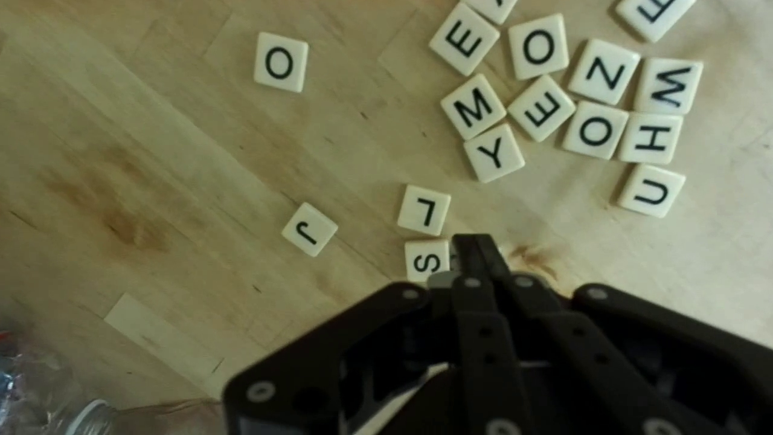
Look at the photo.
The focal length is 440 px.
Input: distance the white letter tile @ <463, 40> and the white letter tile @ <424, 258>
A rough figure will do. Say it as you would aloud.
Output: nine centimetres
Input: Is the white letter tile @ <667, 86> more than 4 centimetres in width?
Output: no
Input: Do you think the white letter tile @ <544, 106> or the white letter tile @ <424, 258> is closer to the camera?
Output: the white letter tile @ <544, 106>
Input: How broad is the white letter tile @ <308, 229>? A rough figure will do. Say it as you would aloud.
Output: two centimetres
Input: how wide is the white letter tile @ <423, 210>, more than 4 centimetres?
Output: no
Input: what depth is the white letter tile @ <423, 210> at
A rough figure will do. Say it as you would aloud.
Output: nineteen centimetres
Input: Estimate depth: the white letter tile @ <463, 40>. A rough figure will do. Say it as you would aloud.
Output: sixteen centimetres
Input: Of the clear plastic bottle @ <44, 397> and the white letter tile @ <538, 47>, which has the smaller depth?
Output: the white letter tile
